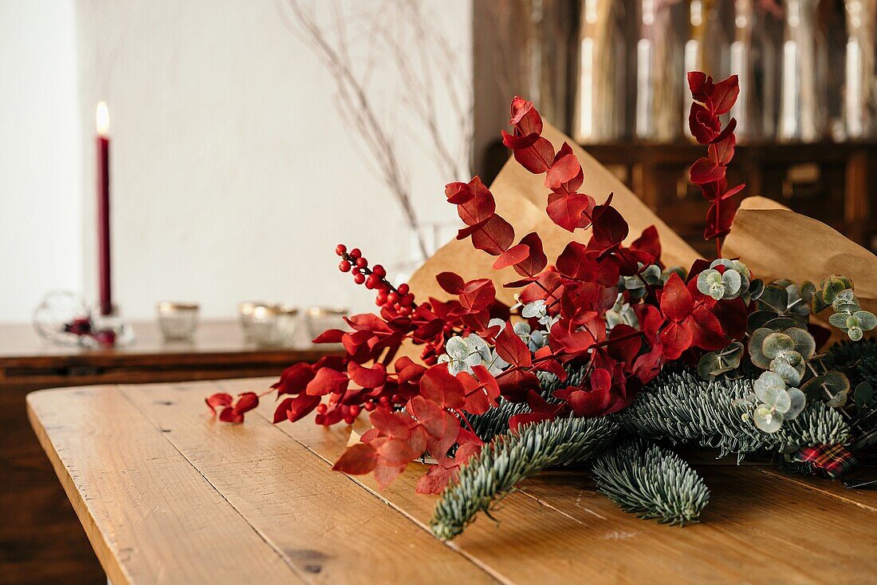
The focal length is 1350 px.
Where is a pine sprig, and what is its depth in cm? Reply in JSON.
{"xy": [721, 417], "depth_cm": 118.8}
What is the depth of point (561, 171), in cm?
117.0
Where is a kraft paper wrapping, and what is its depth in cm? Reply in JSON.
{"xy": [532, 218], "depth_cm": 140.6}
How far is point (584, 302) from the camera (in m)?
1.197
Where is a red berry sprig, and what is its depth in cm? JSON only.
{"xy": [376, 281], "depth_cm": 124.3}
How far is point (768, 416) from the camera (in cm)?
114.1
